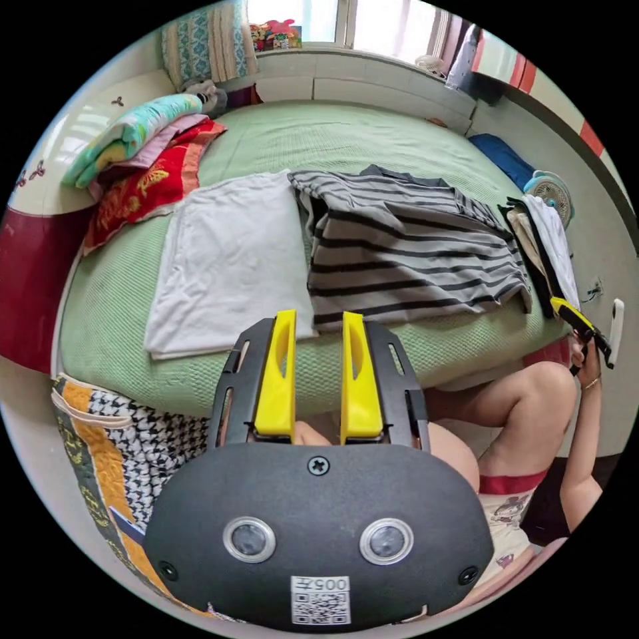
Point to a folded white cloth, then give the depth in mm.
x=233, y=259, 271mm
